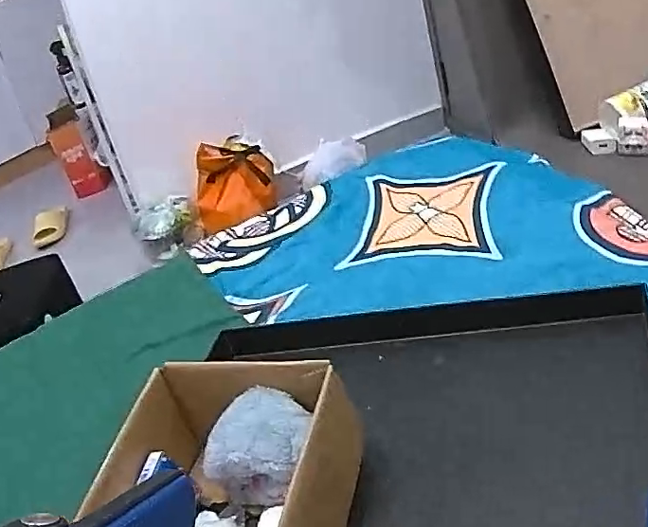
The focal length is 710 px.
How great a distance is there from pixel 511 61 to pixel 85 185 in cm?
172.0

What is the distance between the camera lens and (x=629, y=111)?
0.875 m

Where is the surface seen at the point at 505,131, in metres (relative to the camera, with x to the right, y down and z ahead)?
(0.254, -0.191, 0.971)

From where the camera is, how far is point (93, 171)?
7.492ft

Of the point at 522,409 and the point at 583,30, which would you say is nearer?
the point at 522,409

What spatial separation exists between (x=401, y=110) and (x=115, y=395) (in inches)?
57.08

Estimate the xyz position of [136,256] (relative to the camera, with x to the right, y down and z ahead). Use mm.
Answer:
(-508, -23, 1869)

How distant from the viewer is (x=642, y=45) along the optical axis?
3.167 feet

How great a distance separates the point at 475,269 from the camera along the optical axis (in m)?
0.696

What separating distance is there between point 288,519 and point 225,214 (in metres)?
1.307

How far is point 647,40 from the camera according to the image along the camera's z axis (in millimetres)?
968

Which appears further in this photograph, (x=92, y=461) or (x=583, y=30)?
(x=583, y=30)

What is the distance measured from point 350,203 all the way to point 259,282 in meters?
0.164

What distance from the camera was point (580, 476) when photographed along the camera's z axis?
459mm

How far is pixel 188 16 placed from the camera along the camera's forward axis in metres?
1.632

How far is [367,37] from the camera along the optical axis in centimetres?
182.9

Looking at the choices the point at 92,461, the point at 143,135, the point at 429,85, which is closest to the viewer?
the point at 92,461
